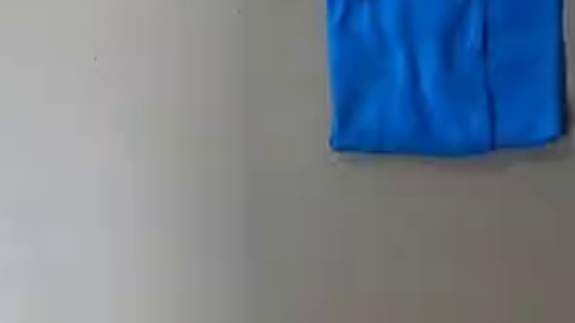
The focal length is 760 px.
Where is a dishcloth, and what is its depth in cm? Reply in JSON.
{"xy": [448, 53], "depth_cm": 55.4}
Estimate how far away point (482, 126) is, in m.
0.557
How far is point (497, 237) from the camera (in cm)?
58.3
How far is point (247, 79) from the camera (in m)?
0.573
